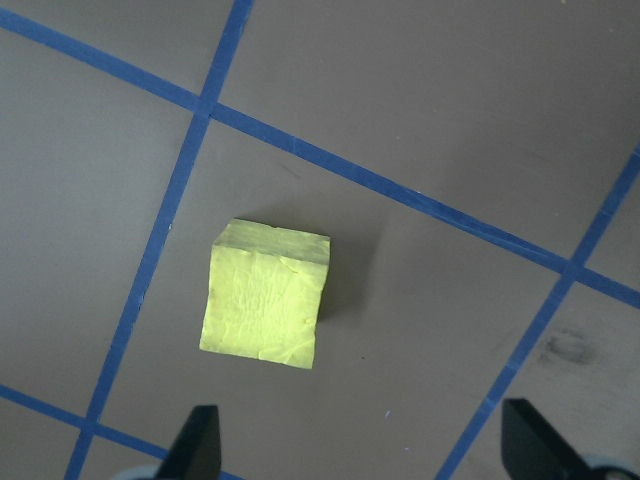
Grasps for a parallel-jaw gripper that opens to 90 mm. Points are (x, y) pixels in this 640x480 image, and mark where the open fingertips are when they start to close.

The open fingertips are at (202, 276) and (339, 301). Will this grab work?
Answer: Yes

